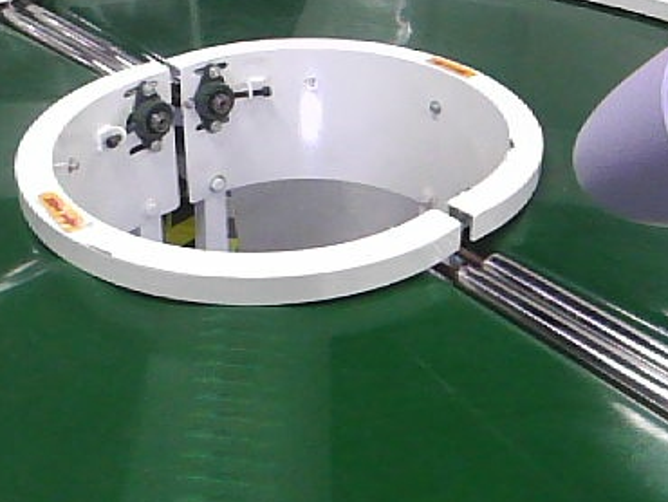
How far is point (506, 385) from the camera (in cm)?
75.1
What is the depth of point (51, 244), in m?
0.908
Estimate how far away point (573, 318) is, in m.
0.838
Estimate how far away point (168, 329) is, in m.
0.812
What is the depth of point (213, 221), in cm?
141.9
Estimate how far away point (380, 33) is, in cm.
154.9
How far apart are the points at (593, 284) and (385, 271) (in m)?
0.215
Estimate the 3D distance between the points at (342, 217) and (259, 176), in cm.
106.6
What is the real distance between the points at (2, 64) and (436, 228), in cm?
82.5
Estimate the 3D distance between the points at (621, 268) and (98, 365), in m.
0.528
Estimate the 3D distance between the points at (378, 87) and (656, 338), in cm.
61.8
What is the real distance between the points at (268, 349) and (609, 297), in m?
0.344
